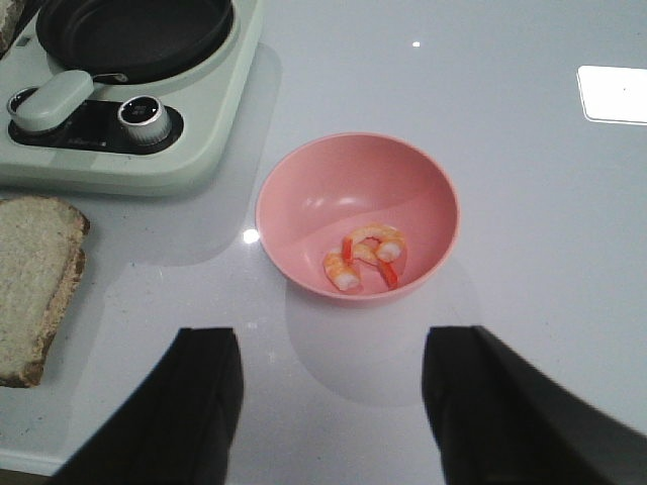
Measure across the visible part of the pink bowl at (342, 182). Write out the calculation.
Real span ≈ 13.0 cm
Edge pixels: (271, 173), (444, 259)
Span in the image = √((444 - 271)² + (259 - 173)²) = 193 px
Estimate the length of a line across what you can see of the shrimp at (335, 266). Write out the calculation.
Real span ≈ 3.1 cm
Edge pixels: (326, 255), (352, 287)
Span in the image = √((352 - 326)² + (287 - 255)²) = 41 px
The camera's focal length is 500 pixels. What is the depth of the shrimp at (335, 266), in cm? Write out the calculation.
Depth = focal length × real span / span in the image = 500 × 3.1 / 41 = 37.8 cm
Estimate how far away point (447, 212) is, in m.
0.331
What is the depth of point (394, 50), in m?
0.504
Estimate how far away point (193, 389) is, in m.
0.091
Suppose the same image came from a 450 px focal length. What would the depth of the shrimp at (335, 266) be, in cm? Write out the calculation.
Depth = focal length × real span / span in the image = 450 × 3.1 / 41 = 34.0 cm
